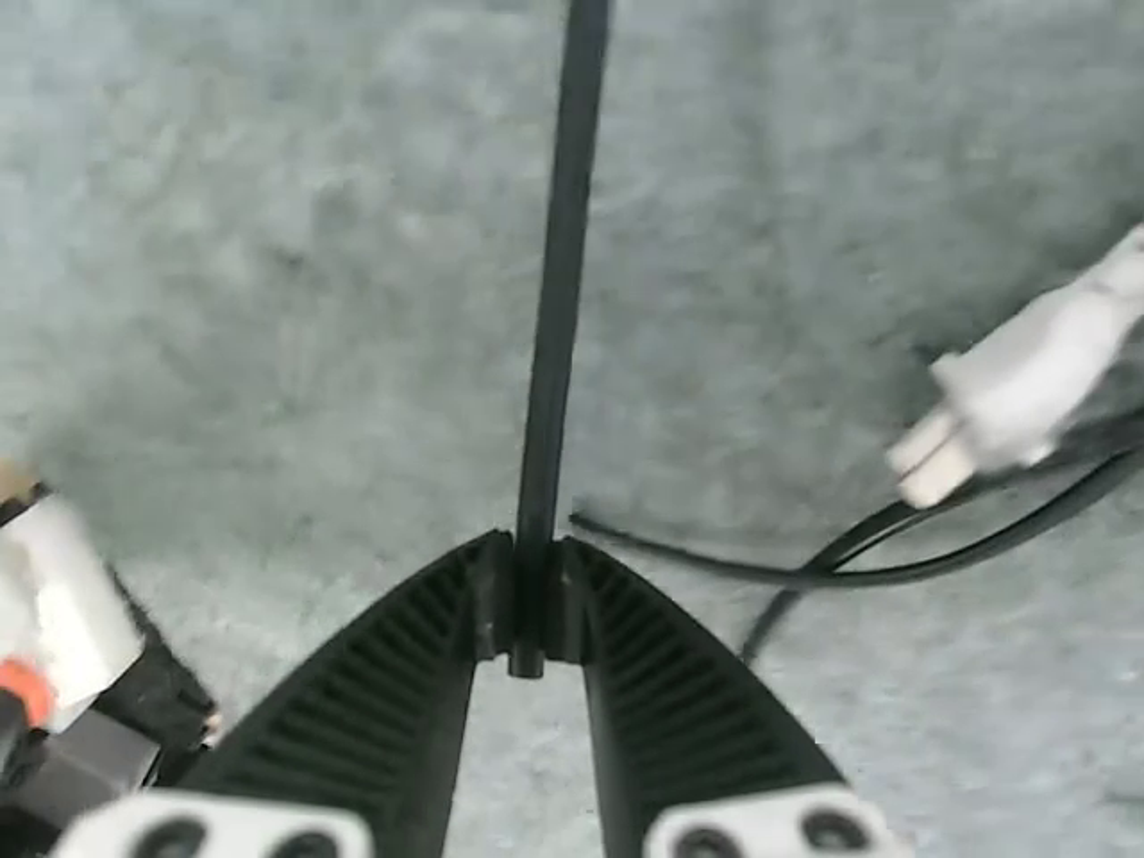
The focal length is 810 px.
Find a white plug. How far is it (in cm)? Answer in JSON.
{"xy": [1014, 388], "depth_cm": 12.6}
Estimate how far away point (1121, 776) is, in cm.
18.3
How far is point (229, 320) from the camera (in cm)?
17.1
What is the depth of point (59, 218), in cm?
16.7
